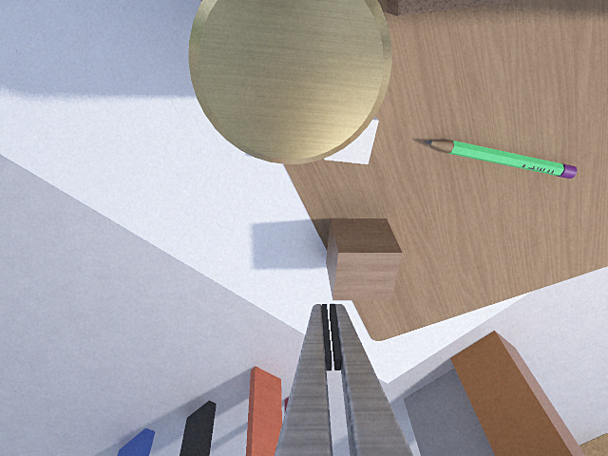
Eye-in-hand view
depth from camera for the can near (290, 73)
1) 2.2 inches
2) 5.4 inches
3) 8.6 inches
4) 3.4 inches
2) 5.4 inches
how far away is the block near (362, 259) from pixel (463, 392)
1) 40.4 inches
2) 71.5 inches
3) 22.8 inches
2) 71.5 inches
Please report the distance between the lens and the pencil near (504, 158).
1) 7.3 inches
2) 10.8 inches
2) 10.8 inches
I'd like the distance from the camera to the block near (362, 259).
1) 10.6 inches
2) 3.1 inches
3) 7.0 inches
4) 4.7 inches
1) 10.6 inches
